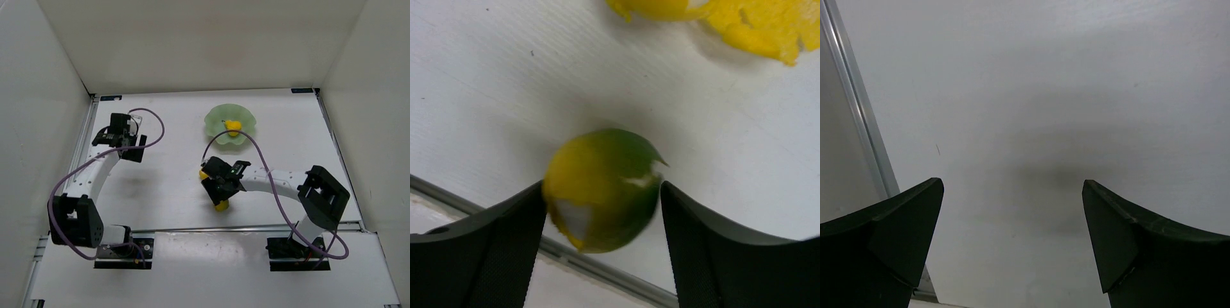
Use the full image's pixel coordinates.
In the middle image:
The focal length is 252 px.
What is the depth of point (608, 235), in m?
0.12
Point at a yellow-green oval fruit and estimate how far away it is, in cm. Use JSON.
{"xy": [603, 188], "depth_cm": 10.9}
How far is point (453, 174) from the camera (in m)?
0.18
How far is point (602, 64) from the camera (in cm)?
13.3
